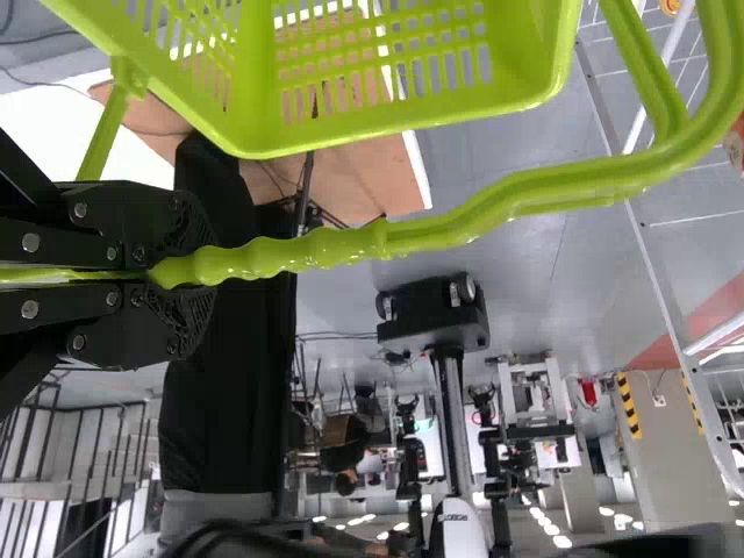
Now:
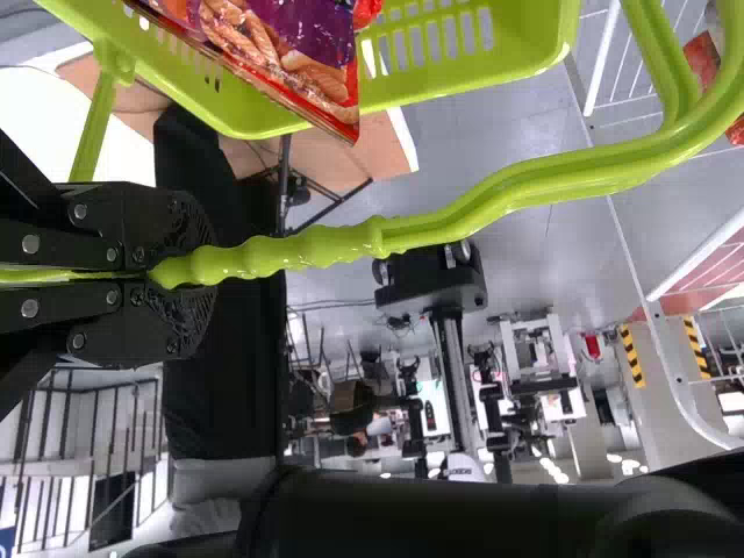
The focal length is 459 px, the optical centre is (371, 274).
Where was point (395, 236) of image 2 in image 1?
moved
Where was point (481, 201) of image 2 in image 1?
moved
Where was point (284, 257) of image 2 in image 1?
moved
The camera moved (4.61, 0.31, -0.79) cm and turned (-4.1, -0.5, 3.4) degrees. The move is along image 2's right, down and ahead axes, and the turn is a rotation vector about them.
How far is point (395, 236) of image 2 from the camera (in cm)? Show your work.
In image 1: it moved, so can't triangulate
Estimated depth ≈ 16.8 cm
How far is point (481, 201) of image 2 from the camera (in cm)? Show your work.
In image 1: it moved, so can't triangulate
Estimated depth ≈ 17.3 cm
